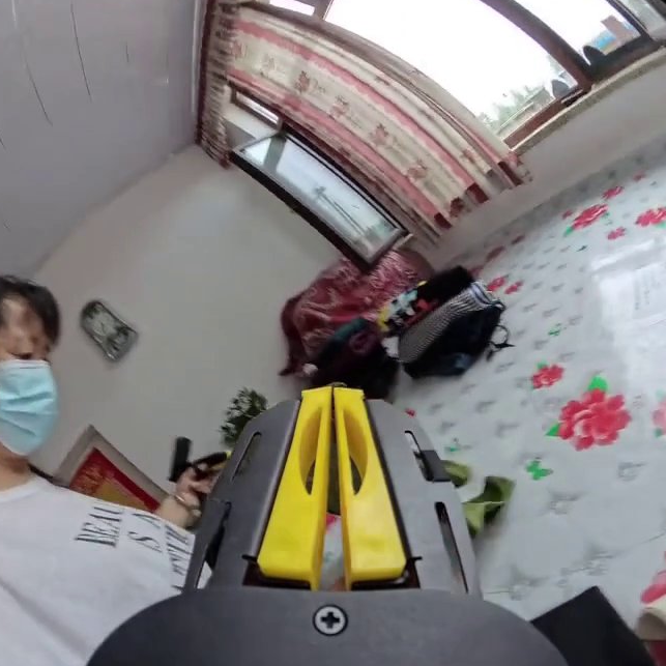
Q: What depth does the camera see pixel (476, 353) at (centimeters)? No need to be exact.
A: 114 cm, roughly.
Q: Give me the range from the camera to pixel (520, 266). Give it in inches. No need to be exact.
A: Around 58 in.
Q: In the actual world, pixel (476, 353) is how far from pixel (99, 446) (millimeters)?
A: Close to 3138 mm.
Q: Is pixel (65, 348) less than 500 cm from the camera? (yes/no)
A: Yes.
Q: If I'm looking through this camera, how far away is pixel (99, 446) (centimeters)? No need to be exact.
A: The depth is 209 cm.
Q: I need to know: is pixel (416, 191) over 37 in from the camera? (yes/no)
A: Yes.
